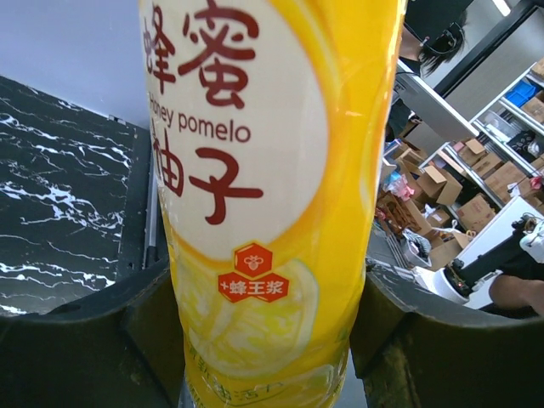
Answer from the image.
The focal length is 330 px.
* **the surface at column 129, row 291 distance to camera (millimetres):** 86
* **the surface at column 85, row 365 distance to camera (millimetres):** 59
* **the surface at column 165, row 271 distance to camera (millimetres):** 104
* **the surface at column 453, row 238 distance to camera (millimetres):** 3349
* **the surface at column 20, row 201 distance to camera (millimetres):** 439
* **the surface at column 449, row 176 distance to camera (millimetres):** 3664
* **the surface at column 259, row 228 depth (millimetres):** 70
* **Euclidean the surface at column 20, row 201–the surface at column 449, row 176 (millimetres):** 3973
